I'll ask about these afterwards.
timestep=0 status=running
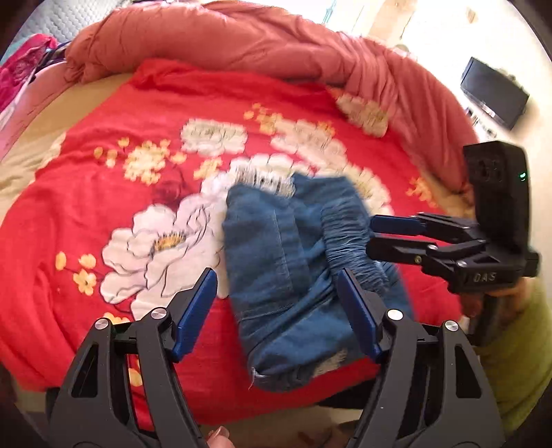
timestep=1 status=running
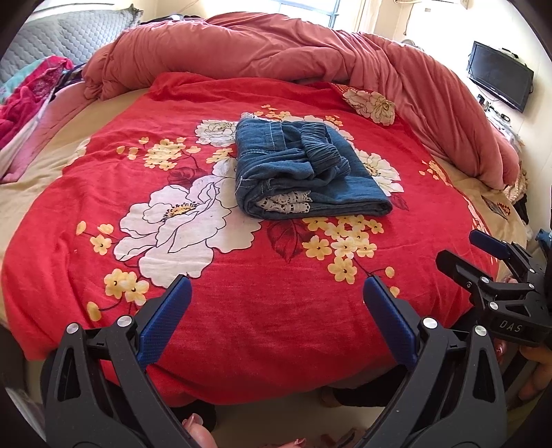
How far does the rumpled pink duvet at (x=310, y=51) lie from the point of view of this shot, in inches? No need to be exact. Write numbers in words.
nineteen inches

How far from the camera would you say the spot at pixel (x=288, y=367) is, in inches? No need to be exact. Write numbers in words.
six inches

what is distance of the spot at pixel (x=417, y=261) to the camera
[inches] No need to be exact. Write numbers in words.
eight inches

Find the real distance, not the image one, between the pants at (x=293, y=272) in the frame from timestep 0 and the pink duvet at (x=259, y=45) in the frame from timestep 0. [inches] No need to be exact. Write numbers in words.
twenty-four inches

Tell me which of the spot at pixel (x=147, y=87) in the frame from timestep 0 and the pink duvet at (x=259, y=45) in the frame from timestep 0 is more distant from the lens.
the pink duvet at (x=259, y=45) in the frame from timestep 0

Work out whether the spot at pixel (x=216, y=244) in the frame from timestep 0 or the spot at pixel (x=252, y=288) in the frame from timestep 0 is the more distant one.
the spot at pixel (x=216, y=244) in the frame from timestep 0

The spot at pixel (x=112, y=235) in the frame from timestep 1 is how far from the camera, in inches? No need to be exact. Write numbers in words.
seven inches

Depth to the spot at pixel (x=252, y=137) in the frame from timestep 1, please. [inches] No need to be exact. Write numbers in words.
nine inches

